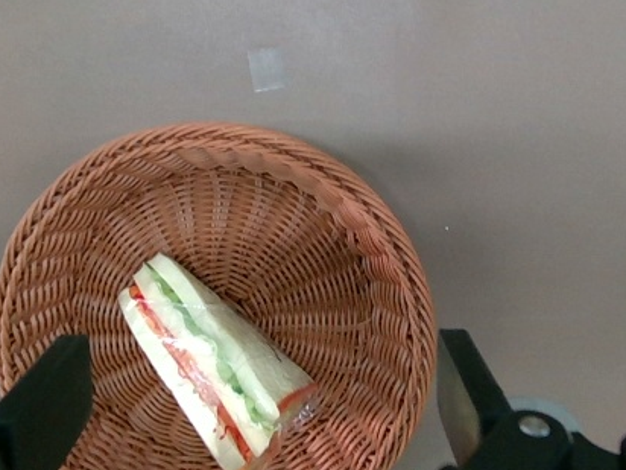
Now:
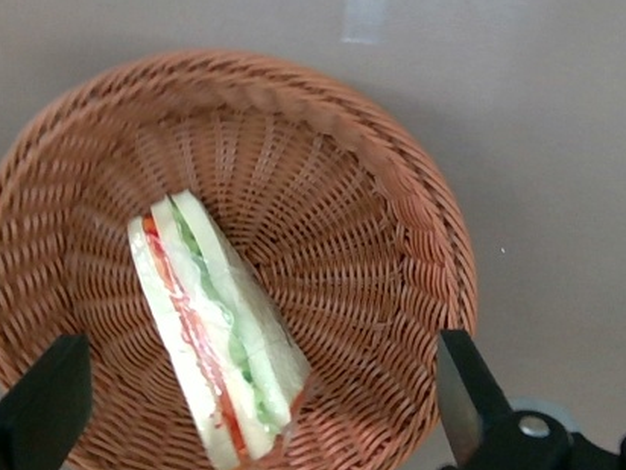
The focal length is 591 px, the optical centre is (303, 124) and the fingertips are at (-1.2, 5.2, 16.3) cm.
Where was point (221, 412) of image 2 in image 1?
[223, 426]
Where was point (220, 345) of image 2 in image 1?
[210, 370]
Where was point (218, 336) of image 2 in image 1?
[206, 364]
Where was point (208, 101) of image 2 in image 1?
[156, 173]
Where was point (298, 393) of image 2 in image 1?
[288, 394]
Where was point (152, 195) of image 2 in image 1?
[133, 266]
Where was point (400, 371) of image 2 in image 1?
[387, 359]
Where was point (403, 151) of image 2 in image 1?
[320, 166]
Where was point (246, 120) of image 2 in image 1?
[194, 181]
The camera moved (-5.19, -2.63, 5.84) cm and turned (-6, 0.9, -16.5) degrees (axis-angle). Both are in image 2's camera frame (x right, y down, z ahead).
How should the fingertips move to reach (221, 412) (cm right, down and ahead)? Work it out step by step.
In image 1: (223, 426)
Lens distortion: small
With the camera's turn undone = (223, 426) rotated by (6, -0.9, 16.5) degrees = (147, 319)
Parallax in y = 319 - 412 = -93 px
Pixels from centre = 319 - 124 = 195 px
Depth = (focal length × move down - pixels from centre × move ahead) / parallax = (591 × (-2.63) - 195 × 5.84) / (-93) = (-1554.33 - 1138.8) / (-93) = -2693.13 / (-93) = 29.0 cm
Right of the camera = (x - centre x) × depth / focal length = (221 - 303) × 29.0 / 591 = -4.0 cm
Down from the camera = (y - centre y) × depth / focal length = (412 - 124) × 29.0 / 591 = 14.1 cm
Offset = (right, down, depth) - fingertips = (-4.0, 14.1, 29.0) - (-1.2, 5.2, 16.3) = (-2.8, 8.9, 12.7) cm
Between the fingers? no
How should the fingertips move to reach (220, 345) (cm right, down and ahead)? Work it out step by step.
In image 1: (210, 370)
Lens distortion: small
With the camera's turn undone = (210, 370) rotated by (6, -0.9, 16.5) degrees = (148, 266)
Parallax in y = 266 - 345 = -79 px
Pixels from centre = 266 - 124 = 142 px
Depth = (focal length × move down - pixels from centre × move ahead) / parallax = (591 × (-2.63) - 142 × 5.84) / (-79) = (-1554.33 - 829.28) / (-79) = -2383.61 / (-79) = 30.2 cm
Right of the camera = (x - centre x) × depth / focal length = (220 - 303) × 30.2 / 591 = -4.2 cm
Down from the camera = (y - centre y) × depth / focal length = (345 - 124) × 30.2 / 591 = 11.3 cm
Offset = (right, down, depth) - fingertips = (-4.2, 11.3, 30.2) - (-1.2, 5.2, 16.3) = (-3.0, 6.1, 13.9) cm
Between the fingers? no
